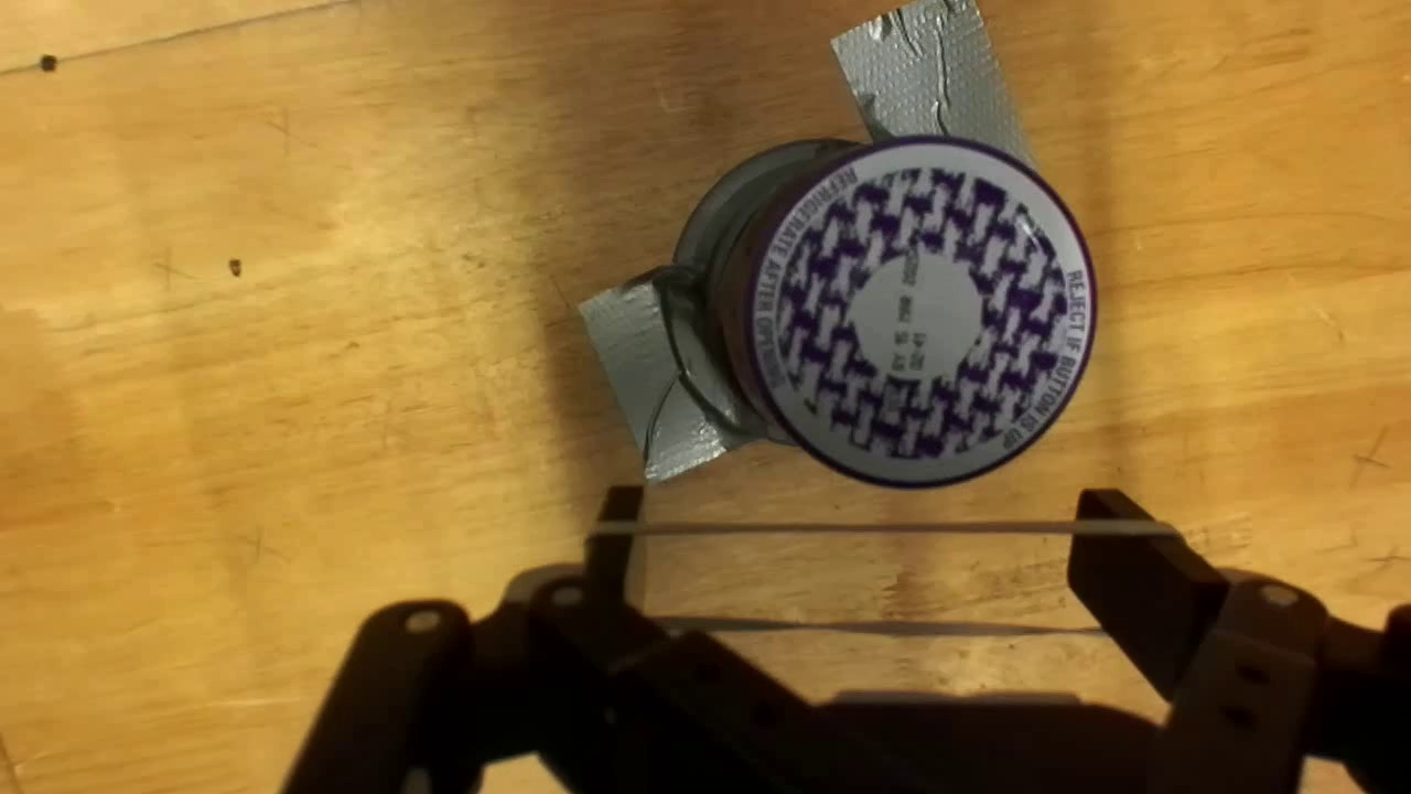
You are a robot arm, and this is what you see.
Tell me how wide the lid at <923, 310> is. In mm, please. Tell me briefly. It measures about 64 millimeters.
